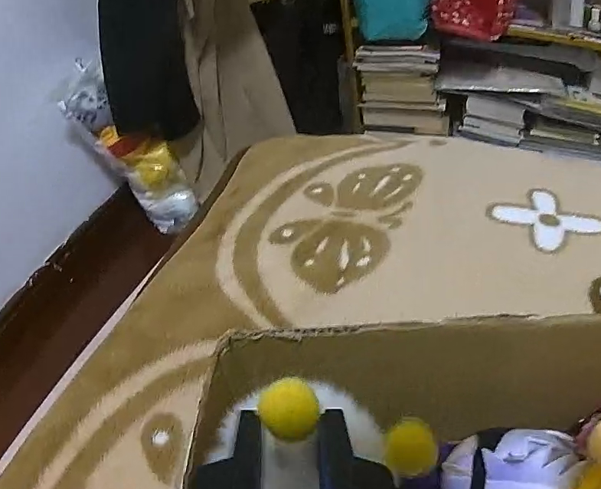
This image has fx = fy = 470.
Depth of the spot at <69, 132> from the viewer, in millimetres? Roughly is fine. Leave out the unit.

1032

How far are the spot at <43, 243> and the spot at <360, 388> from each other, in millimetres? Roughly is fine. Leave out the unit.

1057

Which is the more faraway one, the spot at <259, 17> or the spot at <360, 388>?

spot at <259, 17>

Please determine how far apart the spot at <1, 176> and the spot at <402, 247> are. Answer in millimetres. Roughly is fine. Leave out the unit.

911

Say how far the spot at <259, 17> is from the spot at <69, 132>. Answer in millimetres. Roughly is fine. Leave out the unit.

523

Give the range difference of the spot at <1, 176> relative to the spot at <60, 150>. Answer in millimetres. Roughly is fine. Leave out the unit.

-135

